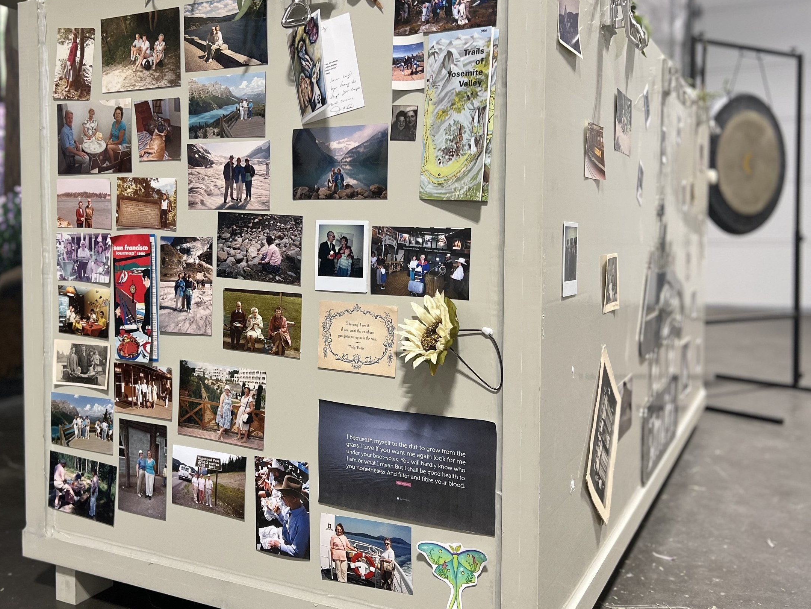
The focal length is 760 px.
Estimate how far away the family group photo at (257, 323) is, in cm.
151.7
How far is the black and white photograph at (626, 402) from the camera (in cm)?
196.3
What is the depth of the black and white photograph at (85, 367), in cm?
174.0
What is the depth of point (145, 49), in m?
1.63
